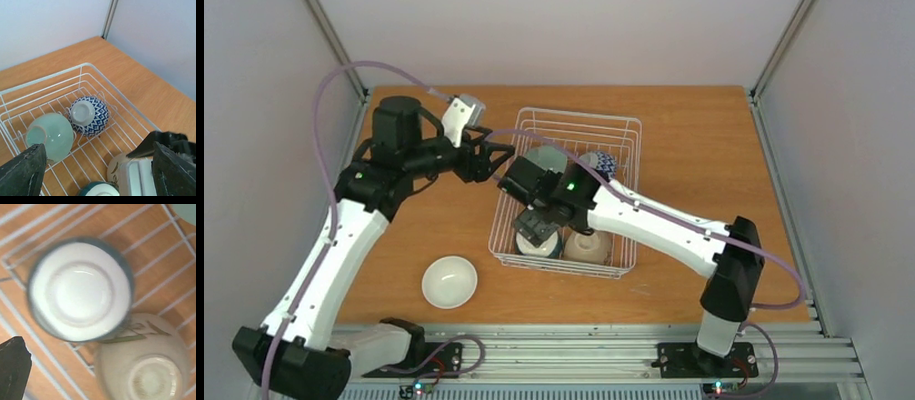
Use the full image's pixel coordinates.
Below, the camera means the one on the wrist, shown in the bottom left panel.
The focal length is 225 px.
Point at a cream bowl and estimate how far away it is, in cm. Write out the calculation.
Location: (144, 368)
Edges: (110, 399), (179, 337)
Apparent span = √((179 − 110)² + (399 − 337)²) = 93 px
Real span ≈ 9.6 cm
Distance = focal length × real span / apparent span = 225 × 9.6 / 93 = 23.2 cm
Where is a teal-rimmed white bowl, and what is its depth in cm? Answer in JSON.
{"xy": [80, 289], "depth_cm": 20.0}
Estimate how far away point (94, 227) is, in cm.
27.1
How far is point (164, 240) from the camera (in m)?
0.29
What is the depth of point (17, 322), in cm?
25.1
